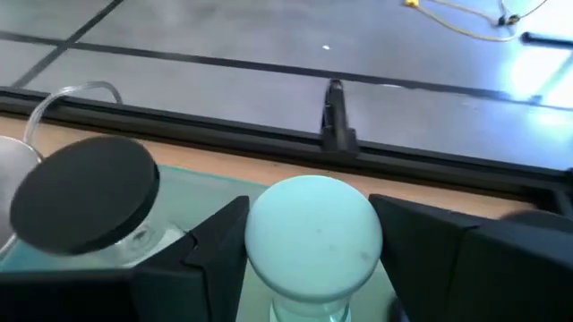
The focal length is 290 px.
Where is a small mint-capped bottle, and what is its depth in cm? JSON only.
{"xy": [312, 234], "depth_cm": 9.2}
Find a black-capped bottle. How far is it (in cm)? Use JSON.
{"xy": [85, 193], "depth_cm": 9.9}
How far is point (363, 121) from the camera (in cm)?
147.3
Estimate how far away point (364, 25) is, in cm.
204.9
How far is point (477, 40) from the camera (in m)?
1.960
